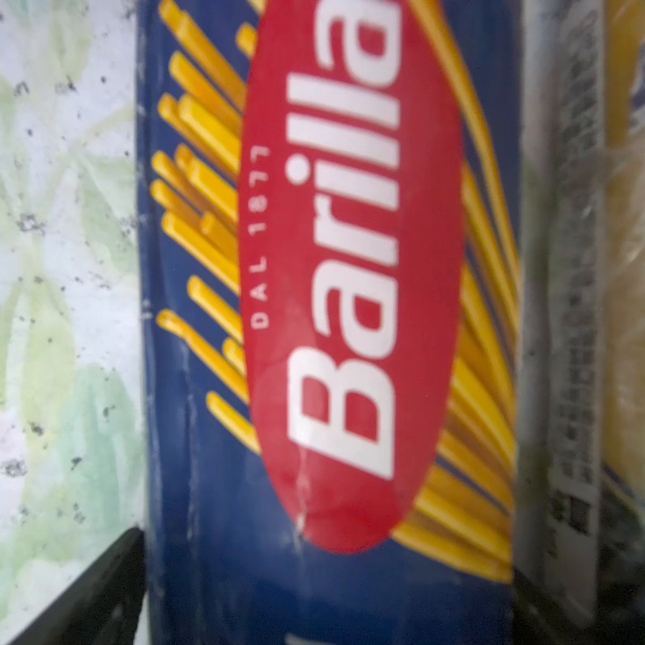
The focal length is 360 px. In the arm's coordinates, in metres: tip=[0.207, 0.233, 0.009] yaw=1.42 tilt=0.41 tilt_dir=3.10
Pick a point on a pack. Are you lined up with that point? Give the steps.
Pack: pixel (324, 335)
Spot straight below the gripper: (295, 541)
Offset right in the image ≈ 0.006 m
Offset up in the image ≈ 0.054 m
Image right, in the arm's axes = (cos(yaw), sin(yaw)) = (cos(1.42), sin(1.42)) = (0.150, 0.989)
Image up, in the arm's axes = (-sin(yaw), cos(yaw)) = (-0.989, 0.150)
Move = offset right × image right + offset up × image up = 0.006 × (0.150, 0.989) + 0.054 × (-0.989, 0.150) = (-0.053, 0.014) m
Goal = tip + move = (0.207, 0.233) + (-0.053, 0.014) = (0.154, 0.247) m
Distance to move = √((-0.053)² + 0.014²) = 0.055 m
Lined up (within 0.02 m)? 0.055 ≥ 0.02, so no
